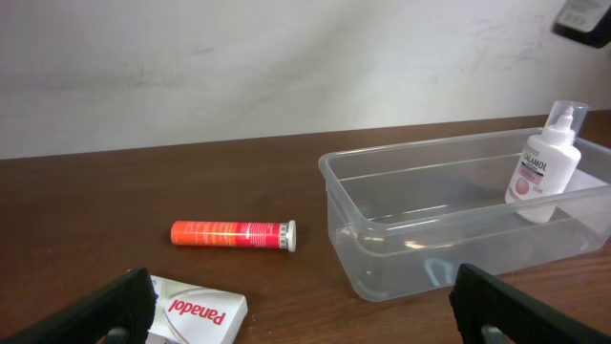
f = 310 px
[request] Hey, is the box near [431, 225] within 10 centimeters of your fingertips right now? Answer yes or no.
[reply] No.
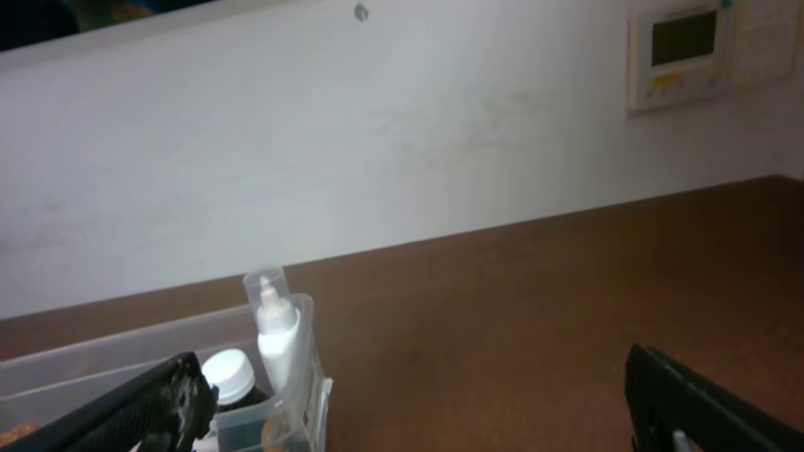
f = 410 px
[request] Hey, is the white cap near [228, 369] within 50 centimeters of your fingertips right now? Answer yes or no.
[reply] Yes.
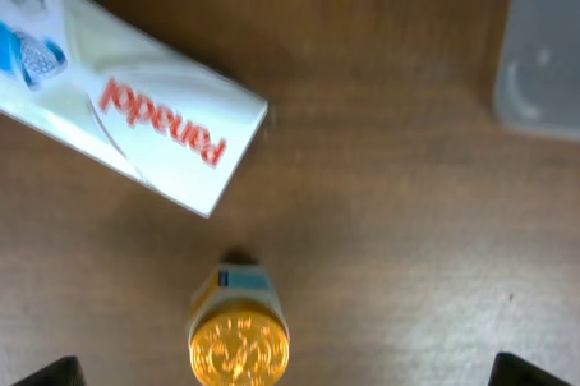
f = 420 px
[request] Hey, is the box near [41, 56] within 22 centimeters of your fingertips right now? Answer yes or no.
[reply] Yes.
